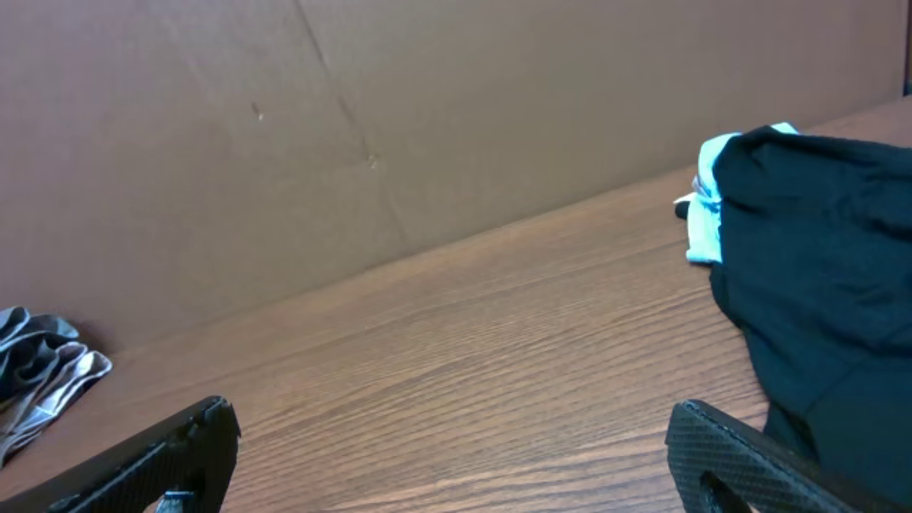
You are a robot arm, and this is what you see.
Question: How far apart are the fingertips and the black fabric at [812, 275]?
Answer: 0.328 m

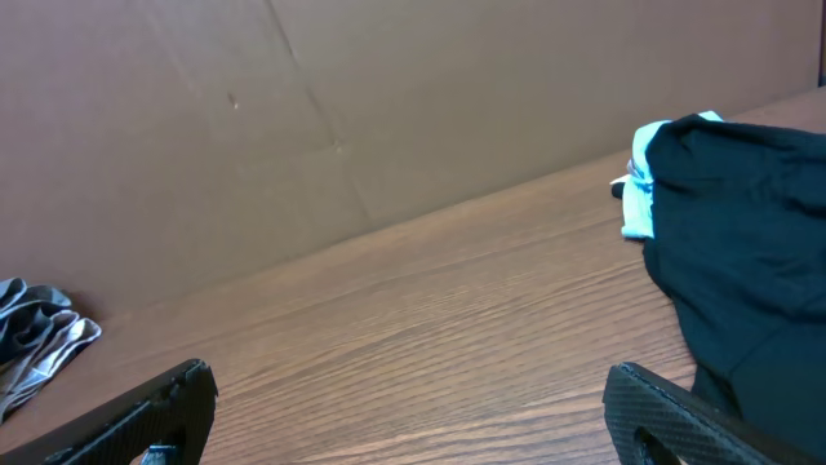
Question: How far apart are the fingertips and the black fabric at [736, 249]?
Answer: 0.328 m

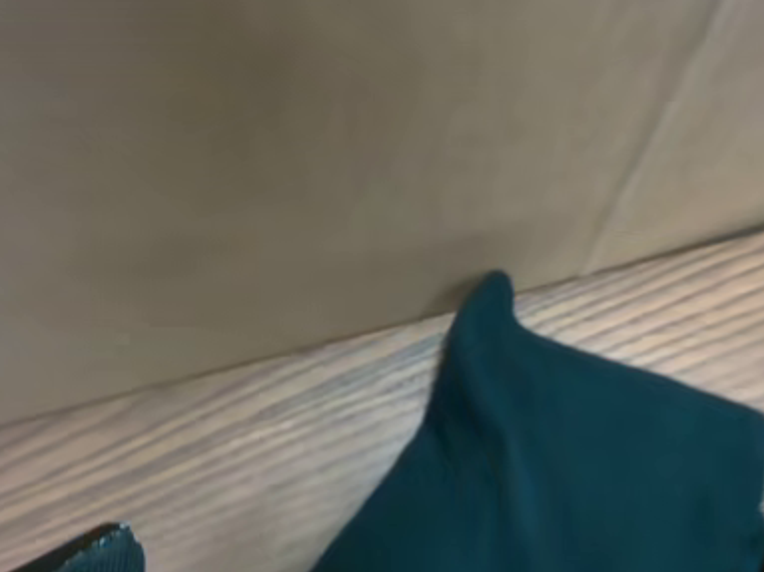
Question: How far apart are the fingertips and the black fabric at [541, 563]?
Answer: 0.168 m

